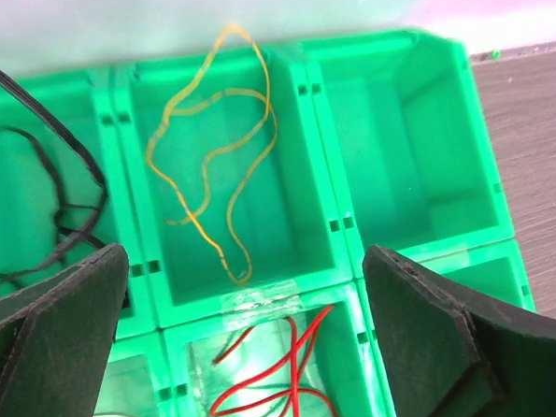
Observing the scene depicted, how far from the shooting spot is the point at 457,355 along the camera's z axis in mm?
86

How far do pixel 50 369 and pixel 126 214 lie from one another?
0.149 metres

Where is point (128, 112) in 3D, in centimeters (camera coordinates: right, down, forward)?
(-8.9, -5.7, 23.4)

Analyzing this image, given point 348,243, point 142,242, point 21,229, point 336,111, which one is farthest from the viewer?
point 336,111

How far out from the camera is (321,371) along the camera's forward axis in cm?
31.9

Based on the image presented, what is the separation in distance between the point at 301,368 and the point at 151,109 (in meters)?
0.233

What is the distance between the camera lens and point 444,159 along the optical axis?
321mm

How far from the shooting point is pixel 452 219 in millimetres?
326

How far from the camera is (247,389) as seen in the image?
30.6 centimetres

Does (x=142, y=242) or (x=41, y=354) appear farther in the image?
(x=142, y=242)

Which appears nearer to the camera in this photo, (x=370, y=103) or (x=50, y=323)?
(x=50, y=323)

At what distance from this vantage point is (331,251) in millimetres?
253

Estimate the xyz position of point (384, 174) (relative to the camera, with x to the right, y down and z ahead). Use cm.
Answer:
(9.1, -2.9, 35.0)

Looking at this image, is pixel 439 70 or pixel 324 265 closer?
pixel 324 265

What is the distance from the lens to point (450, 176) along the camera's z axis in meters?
0.317

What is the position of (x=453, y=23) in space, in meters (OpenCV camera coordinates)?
(0.157, -0.165, 0.364)

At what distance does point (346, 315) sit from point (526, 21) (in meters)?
0.349

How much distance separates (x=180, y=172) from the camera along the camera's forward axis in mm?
312

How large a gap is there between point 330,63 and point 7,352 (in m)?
0.296

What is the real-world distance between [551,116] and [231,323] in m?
0.367

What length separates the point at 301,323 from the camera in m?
0.318

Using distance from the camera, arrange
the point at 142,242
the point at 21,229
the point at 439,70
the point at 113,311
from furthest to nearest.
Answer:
the point at 439,70, the point at 21,229, the point at 142,242, the point at 113,311

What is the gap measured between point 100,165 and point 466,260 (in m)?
0.269
